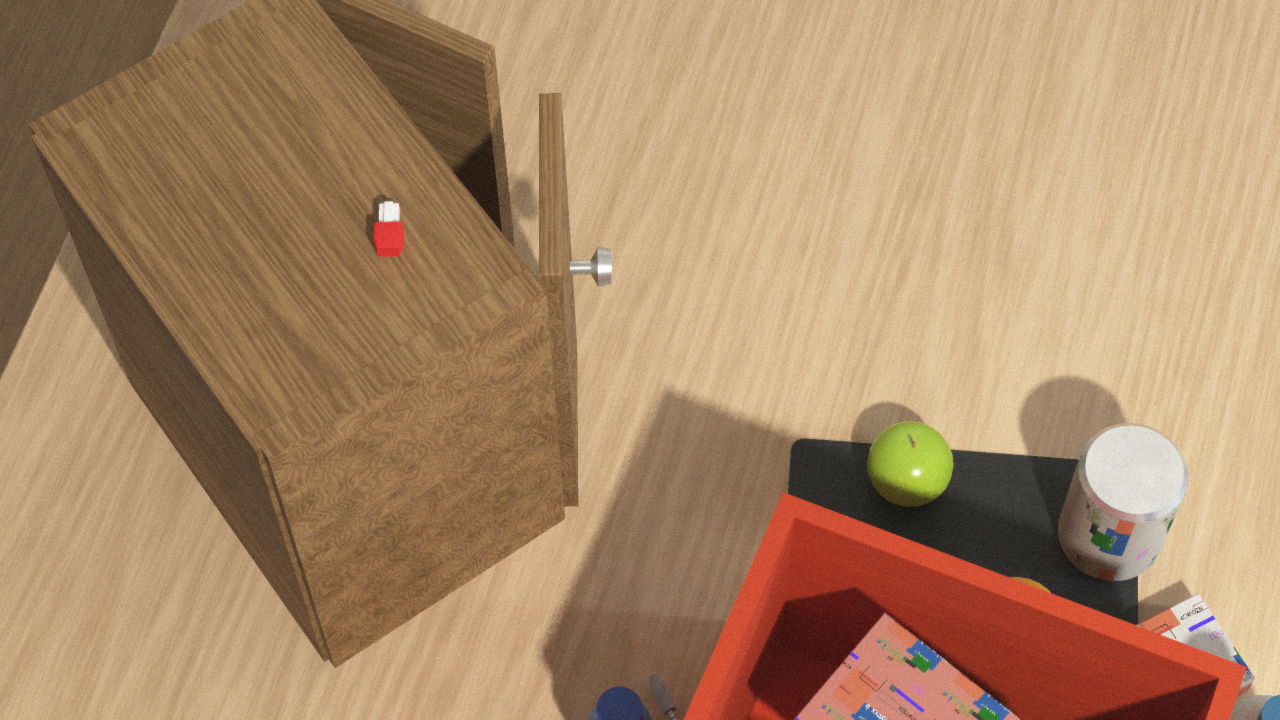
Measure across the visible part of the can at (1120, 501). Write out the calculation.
Physical size ≈ 7.1 cm
Endpoints: (1071, 485), (1173, 519)
Apparent size = √((1173 − 1071)² + (519 − 485)²) = 108 px
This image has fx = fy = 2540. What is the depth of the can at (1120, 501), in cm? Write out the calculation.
Depth = focal length × physical size / apparent size = 2540 × 7.1 / 108 = 167.0 cm
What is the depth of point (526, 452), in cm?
168.8
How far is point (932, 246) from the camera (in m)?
1.92
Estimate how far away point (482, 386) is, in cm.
157.1
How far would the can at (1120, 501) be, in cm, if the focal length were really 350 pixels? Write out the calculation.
Depth = focal length × physical size / apparent size = 350 × 7.1 / 108 = 23.0 cm
